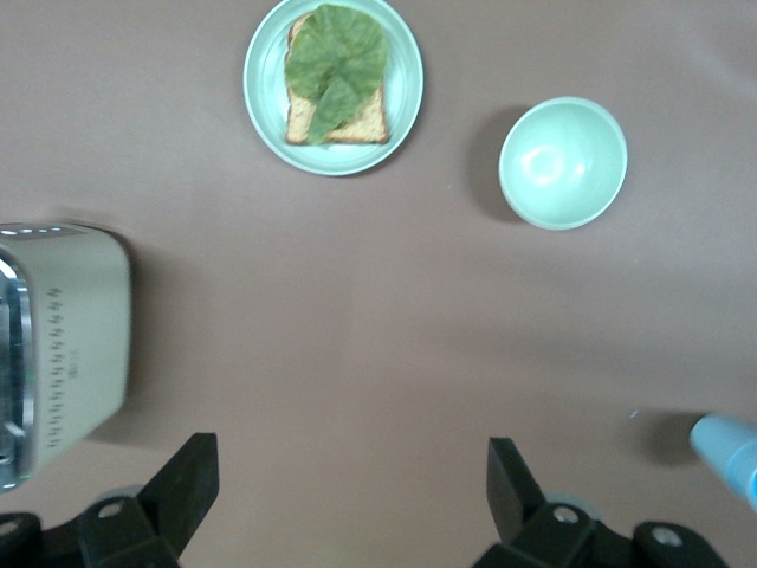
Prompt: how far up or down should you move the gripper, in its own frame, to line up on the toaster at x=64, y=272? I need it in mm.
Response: Up by 53 mm.

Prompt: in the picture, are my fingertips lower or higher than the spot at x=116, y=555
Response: Higher.

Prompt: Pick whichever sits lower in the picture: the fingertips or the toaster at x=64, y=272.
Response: The fingertips.

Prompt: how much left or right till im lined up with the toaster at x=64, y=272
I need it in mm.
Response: Left by 302 mm.

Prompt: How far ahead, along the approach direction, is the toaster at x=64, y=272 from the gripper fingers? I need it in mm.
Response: 286 mm.

